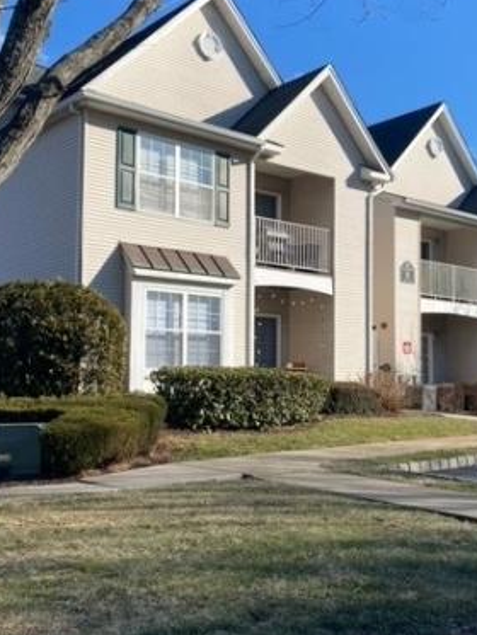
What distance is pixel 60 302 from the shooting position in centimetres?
1566

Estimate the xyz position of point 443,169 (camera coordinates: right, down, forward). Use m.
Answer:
(7.14, -5.15, 30.54)

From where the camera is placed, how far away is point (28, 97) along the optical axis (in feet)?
27.4

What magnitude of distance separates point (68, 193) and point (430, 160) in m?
15.1

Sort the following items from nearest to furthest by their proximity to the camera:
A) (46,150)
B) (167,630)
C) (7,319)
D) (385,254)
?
(167,630)
(7,319)
(46,150)
(385,254)

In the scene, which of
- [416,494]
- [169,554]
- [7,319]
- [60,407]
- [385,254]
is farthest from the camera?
[385,254]

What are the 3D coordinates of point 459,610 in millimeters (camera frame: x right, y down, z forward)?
(1359, 1804, 5403)

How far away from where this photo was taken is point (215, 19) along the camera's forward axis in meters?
22.2

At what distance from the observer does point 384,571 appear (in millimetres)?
6269

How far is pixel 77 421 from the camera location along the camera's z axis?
40.1ft

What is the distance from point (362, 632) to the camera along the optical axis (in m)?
4.95

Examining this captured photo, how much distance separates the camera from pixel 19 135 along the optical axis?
8233mm

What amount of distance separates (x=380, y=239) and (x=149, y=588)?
22.4 m

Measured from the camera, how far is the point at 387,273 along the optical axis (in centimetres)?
2680

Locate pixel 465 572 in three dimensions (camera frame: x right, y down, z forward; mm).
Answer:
(1633, 1834, 6296)

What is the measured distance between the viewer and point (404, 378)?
2590 cm

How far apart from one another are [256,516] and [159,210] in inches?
495

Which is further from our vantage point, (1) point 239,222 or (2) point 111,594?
(1) point 239,222

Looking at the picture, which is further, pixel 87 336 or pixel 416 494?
pixel 87 336

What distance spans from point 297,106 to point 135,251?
6.78m

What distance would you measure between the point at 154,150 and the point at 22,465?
32.5ft

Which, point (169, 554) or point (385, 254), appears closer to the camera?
point (169, 554)

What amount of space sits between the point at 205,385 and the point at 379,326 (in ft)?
35.2
